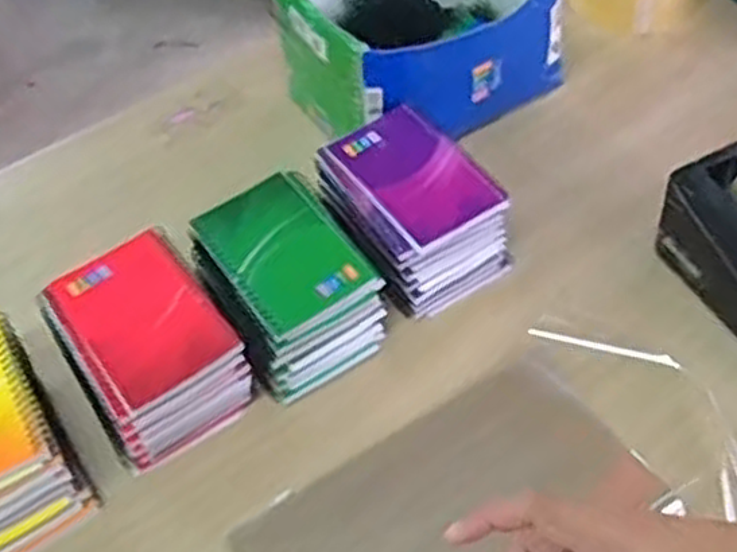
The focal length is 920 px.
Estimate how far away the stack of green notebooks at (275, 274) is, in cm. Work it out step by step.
Edge pixels: (244, 191), (346, 372)
Actual span ≈ 15.8 cm
Span in pixels = √((346 - 244)² + (372 - 191)²) = 208 px
Depth = focal length · actual span / span in pixels = 920 · 15.8 / 208 = 69.9 cm
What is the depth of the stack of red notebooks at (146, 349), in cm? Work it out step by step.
Edge pixels: (101, 254), (203, 439)
Actual span ≈ 15.2 cm
Span in pixels = √((203 - 101)² + (439 - 254)²) = 211 px
Depth = focal length · actual span / span in pixels = 920 · 15.2 / 211 = 66.3 cm
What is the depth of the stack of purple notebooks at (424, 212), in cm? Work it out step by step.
Edge pixels: (365, 126), (480, 288)
Actual span ≈ 15.9 cm
Span in pixels = √((480 - 365)² + (288 - 126)²) = 199 px
Depth = focal length · actual span / span in pixels = 920 · 15.9 / 199 = 73.5 cm
